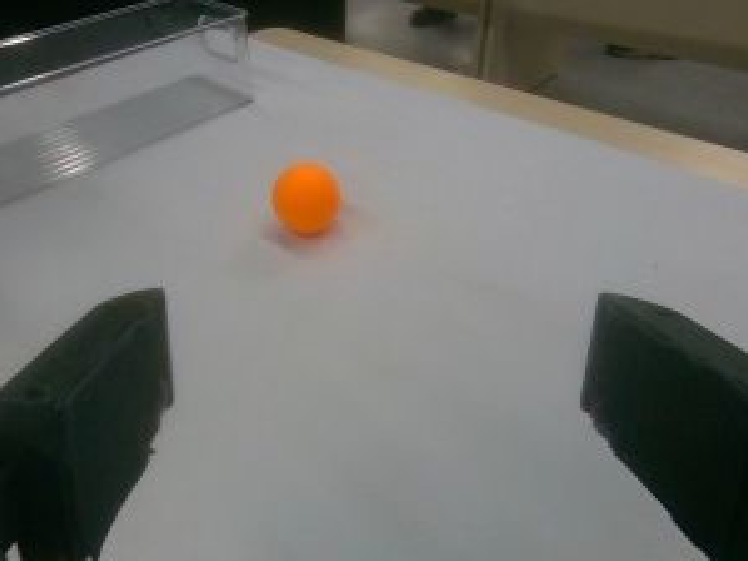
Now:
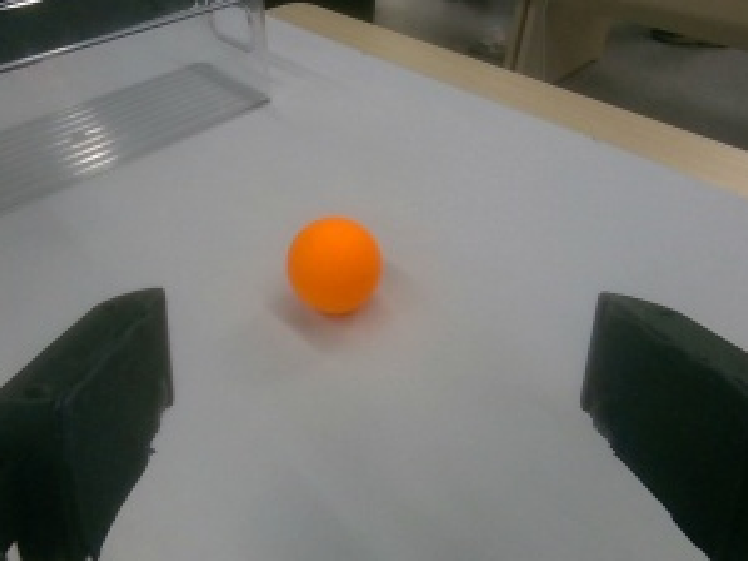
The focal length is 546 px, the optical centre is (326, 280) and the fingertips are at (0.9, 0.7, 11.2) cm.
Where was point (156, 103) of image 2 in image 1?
[164, 103]
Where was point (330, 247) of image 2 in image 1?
[302, 182]
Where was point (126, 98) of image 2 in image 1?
[141, 99]
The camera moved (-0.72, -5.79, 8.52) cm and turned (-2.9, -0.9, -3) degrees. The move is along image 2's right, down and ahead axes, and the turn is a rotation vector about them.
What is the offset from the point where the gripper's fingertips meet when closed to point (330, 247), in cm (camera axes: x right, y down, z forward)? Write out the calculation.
Same point in image 1: (302, 182)
Lens distortion: small
Corrected for the turn = (302, 182) rotated by (2.9, 0.9, 3) degrees = (316, 152)
Shift in y = 152 - 247 = -95 px
Pixels from centre = 152 - 280 = -128 px
Depth = (focal length * move down - pixels from centre * move ahead) / shift = (546 * (-5.79) - (-128) * 8.52) / (-95) = (-3161.34 - (-1090.56)) / (-95) = -2070.78 / (-95) = 21.8 cm
Right of the camera = (x - centre x) * depth / focal length = (330 - 326) * 21.8 / 546 = 0.2 cm
Down from the camera = (y - centre y) * depth / focal length = (247 - 280) * 21.8 / 546 = -1.3 cm
Offset = (right, down, depth) - fingertips = (0.2, -1.3, 21.8) - (0.9, 0.7, 11.2) = (-0.7, -2.0, 10.6) cm
Between the fingers? no
